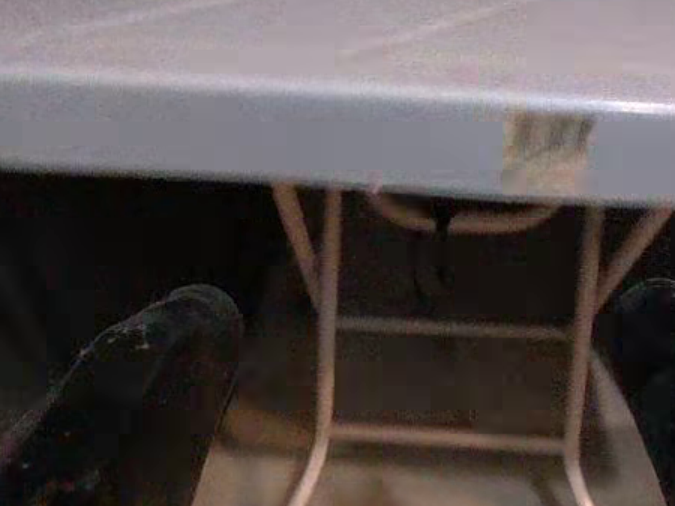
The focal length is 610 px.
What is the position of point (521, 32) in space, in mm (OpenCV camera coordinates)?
(84, -100, 277)

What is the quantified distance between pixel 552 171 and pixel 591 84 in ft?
0.119

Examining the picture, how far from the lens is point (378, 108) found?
23.2 cm

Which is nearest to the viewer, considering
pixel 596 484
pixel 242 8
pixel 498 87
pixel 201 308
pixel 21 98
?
pixel 201 308

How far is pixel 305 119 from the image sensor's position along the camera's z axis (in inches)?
9.45

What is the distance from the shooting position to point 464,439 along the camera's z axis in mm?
992

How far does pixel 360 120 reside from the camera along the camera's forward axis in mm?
235

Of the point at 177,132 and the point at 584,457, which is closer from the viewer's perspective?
the point at 177,132

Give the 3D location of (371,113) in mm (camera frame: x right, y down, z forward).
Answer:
(13, -52, 233)

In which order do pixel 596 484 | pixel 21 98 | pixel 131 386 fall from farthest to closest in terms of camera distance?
pixel 596 484
pixel 21 98
pixel 131 386

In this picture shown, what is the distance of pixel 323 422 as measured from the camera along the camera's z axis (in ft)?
3.239

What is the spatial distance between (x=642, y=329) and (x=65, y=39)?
277mm

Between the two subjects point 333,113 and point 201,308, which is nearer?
point 201,308

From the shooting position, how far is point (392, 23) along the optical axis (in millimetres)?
292

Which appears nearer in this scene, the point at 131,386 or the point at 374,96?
the point at 131,386

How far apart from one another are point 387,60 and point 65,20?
0.165m

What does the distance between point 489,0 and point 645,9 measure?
7.8 cm

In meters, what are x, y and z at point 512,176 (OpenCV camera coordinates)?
(0.068, -0.030, 0.235)

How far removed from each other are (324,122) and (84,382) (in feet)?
0.600

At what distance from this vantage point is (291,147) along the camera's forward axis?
246 mm

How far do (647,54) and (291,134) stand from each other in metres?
0.152

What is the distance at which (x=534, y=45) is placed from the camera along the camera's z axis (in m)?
0.262

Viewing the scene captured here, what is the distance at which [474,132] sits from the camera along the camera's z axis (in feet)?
0.745
